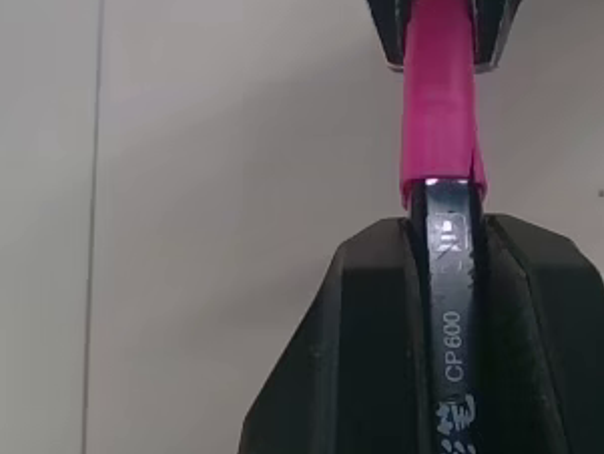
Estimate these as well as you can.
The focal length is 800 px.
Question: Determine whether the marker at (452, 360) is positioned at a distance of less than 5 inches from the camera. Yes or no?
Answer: Yes.

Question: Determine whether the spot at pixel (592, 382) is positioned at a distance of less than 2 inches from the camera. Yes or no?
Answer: No.

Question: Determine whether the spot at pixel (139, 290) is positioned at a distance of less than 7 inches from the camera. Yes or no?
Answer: No.

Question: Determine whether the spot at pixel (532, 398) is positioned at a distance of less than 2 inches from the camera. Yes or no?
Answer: No.

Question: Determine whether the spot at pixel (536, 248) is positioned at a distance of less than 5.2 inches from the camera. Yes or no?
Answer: Yes.

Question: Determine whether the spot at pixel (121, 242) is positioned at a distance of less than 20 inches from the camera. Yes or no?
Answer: Yes.

